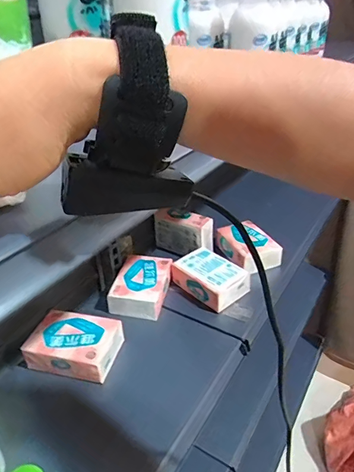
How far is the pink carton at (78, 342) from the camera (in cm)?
62.1
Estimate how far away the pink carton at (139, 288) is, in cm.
74.1
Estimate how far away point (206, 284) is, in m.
0.727
